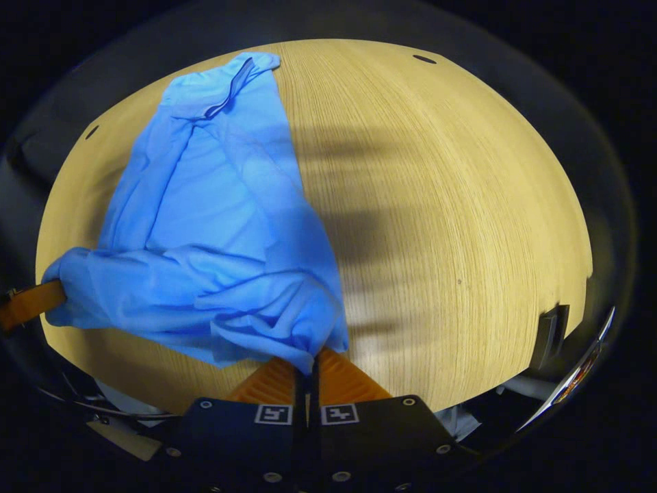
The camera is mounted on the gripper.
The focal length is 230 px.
**how far away is the spot at (141,174) from the camera in this shot
A. 238 mm B. 383 mm C. 147 mm**
C

**how far away is the spot at (449,224) from the camera in this shot
A. 309 mm B. 156 mm C. 612 mm D. 78 mm**
B

**how far away is the spot at (270,259) from the camera in this shot
A. 505 mm B. 266 mm C. 140 mm D. 960 mm**
C

**how far away is the spot at (235,270) from the camera in this shot
A. 77 mm B. 136 mm C. 240 mm D. 422 mm**
B

**how far away is the spot at (374,160) from the camera in this shot
A. 113 mm B. 169 mm**
B

**how far away is the spot at (258,284) from the camera in this shot
A. 134 mm B. 85 mm C. 210 mm D. 329 mm**
A

**how far the spot at (258,284) from the spot at (270,259)
A. 20 mm B. 40 mm C. 10 mm D. 81 mm**
A

